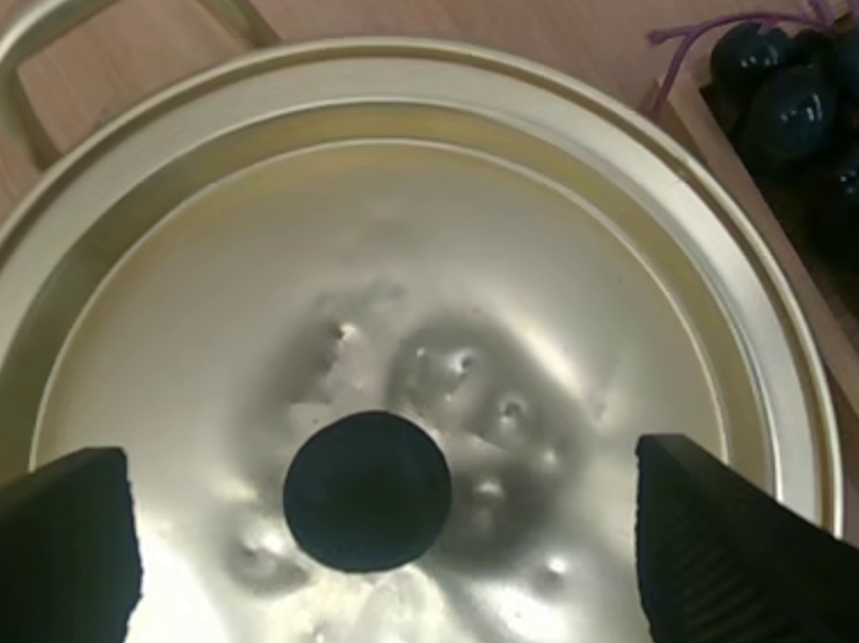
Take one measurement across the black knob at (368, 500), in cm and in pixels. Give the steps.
True span ~ 2.5 cm
Opposite edges: (368, 413), (368, 573)
Span in the image = 573 - 413 = 160 px
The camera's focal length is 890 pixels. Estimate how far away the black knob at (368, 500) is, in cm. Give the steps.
Depth = focal length * true span / span in the image = 890 * 2.5 / 160 = 13.9 cm
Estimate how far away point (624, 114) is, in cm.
17.2
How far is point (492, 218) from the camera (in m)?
0.173
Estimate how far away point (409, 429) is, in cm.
14.1
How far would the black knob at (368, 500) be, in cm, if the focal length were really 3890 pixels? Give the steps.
Depth = focal length * true span / span in the image = 3890 * 2.5 / 160 = 60.8 cm
